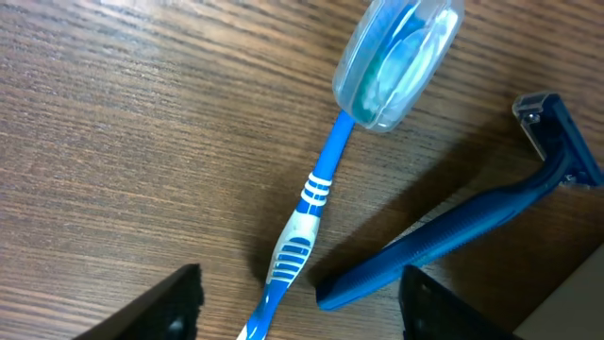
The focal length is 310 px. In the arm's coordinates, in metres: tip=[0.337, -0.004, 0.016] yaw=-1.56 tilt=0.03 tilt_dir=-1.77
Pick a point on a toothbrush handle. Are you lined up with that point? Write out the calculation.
Toothbrush handle: at (297, 246)
Spot straight below the gripper: (299, 232)
Gap right in the image ≈ 0.000 m
Gap up in the image ≈ -0.007 m
Image right, in the arm's axes = (cos(yaw), sin(yaw)) = (cos(-1.56), sin(-1.56)) = (0.011, -1.000)
Image up, in the arm's axes = (-sin(yaw), cos(yaw)) = (1.000, 0.011)
Move = gap right × image right + gap up × image up = 0.000 × (0.011, -1.000) + (-0.007) × (1.000, 0.011) = (-0.007, 0.000) m
Target = tip + move = (0.337, -0.004) + (-0.007, 0.000) = (0.330, -0.004) m
Distance to move = √((-0.007)² + 0.000²) = 0.007 m
Lined up (within 0.02 m)? 0.007 < 0.02, so yes
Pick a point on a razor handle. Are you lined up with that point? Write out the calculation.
Razor handle: at (444, 240)
Spot straight below the gripper: (299, 232)
Gap right in the image ≈ 0.051 m
Gap up in the image ≈ 0.002 m
Image right, in the arm's axes = (cos(yaw), sin(yaw)) = (cos(-1.56), sin(-1.56)) = (0.011, -1.000)
Image up, in the arm's axes = (-sin(yaw), cos(yaw)) = (1.000, 0.011)
Move = gap right × image right + gap up × image up = 0.051 × (0.011, -1.000) + 0.002 × (1.000, 0.011) = (0.003, -0.051) m
Target = tip + move = (0.337, -0.004) + (0.003, -0.051) = (0.340, -0.055) m
Distance to move = √(0.003² + (-0.051)²) = 0.051 m
Lined up (within 0.02 m)? 0.051 ≥ 0.02, so no
